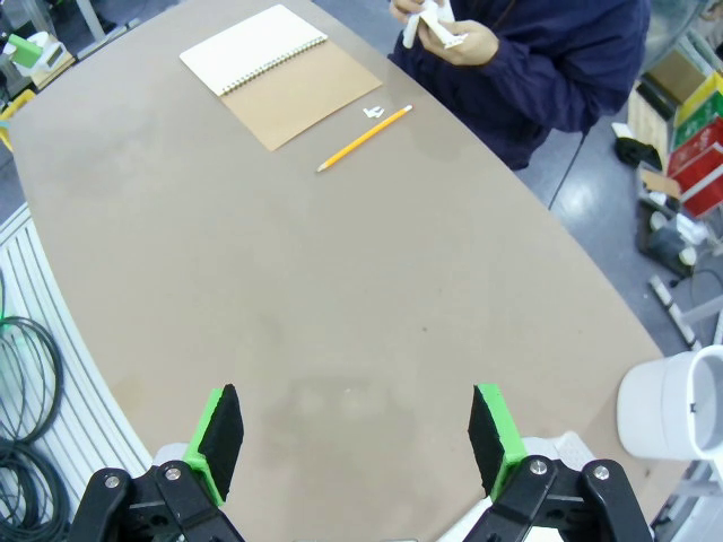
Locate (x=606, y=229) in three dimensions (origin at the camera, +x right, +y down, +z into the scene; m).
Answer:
(1.037, -0.212, 1.537)

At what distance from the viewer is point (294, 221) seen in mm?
494

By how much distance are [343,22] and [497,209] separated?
1749 millimetres

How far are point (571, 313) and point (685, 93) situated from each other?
237.0cm

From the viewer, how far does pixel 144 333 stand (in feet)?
1.427

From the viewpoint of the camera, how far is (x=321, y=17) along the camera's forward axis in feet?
2.031

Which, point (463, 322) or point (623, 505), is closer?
point (623, 505)

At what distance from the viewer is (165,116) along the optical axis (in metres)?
0.530

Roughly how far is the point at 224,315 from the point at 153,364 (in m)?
0.104

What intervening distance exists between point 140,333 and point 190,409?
10.9 cm

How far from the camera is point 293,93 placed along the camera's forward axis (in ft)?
1.823

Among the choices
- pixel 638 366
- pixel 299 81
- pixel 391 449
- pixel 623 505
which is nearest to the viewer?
pixel 623 505

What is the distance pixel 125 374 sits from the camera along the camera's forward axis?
16.46 inches

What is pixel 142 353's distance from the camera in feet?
1.404

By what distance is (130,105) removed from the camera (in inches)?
21.01

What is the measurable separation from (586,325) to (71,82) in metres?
0.923

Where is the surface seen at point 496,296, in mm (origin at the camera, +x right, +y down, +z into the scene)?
(164, 21, 487)

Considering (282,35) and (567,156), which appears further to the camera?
(567,156)

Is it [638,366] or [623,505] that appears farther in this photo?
[638,366]

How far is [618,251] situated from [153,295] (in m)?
1.714

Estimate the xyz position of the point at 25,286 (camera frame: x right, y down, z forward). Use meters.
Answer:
(-0.616, 0.012, 0.568)

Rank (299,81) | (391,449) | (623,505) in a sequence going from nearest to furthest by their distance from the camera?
(623,505) < (391,449) < (299,81)

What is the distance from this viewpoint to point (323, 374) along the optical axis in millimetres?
442
